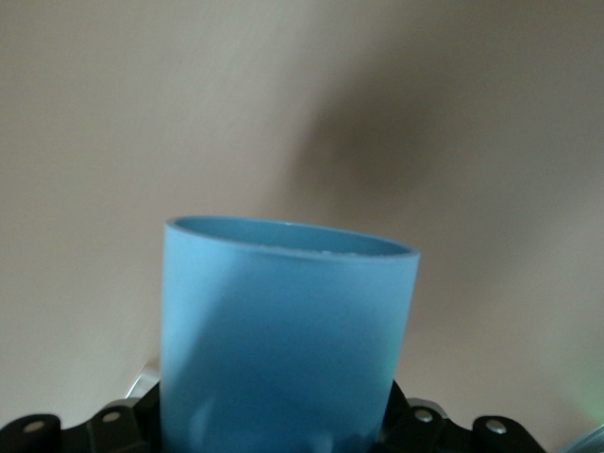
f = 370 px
**what depth is the spot at (x=113, y=192) at**
About 31.4 centimetres from the camera.

**depth check: the light-blue cup at (x=288, y=341) vs the spot at (x=94, y=375), which is farther**
I'd go with the spot at (x=94, y=375).

**how much behind the spot at (x=527, y=34) is the spot at (x=533, y=268)**
8.9 centimetres behind.

**How far apart, point to point, are the spot at (x=533, y=268) and the light-blue cup at (x=288, y=341)?**
Close to 34.4 centimetres.

**Which one is less deep in the scene, the spot at (x=464, y=30) or the spot at (x=437, y=318)?**
It's the spot at (x=464, y=30).

**how far away is the spot at (x=437, y=318) from the spot at (x=464, y=30)**
Somewhere around 26.2 centimetres.

**camera to the spot at (x=454, y=237) distance pls**
Close to 33.2 centimetres.

**How far do you reckon the spot at (x=454, y=237) is from the spot at (x=94, y=375)?**
Best guess: 41.9 centimetres.

